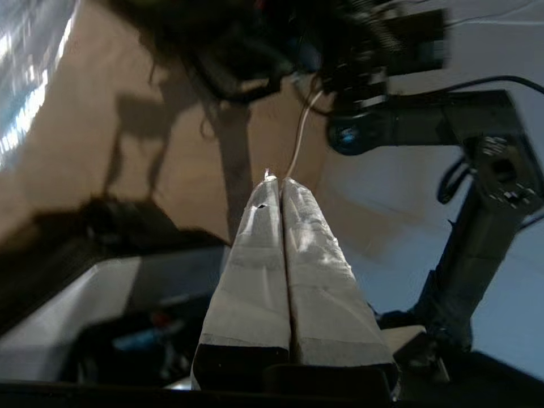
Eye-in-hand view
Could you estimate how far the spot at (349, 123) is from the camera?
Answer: From the viewpoint of this photo, the spot at (349, 123) is 42.9 centimeters away.
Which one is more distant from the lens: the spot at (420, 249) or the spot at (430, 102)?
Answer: Of the spot at (420, 249) and the spot at (430, 102), the camera is farther from the spot at (420, 249).
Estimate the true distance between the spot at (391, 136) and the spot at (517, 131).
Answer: Straight-line distance, the spot at (391, 136) to the spot at (517, 131): 12.2 centimeters.
